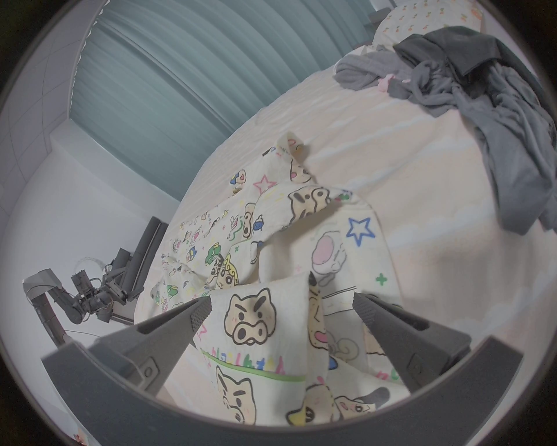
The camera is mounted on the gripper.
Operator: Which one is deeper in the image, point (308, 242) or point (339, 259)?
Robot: point (308, 242)
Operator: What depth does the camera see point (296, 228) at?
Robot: about 157 mm
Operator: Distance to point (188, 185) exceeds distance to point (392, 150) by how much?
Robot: about 1837 mm
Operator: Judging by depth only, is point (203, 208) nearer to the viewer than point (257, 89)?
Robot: yes
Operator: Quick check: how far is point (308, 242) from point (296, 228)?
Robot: about 21 mm
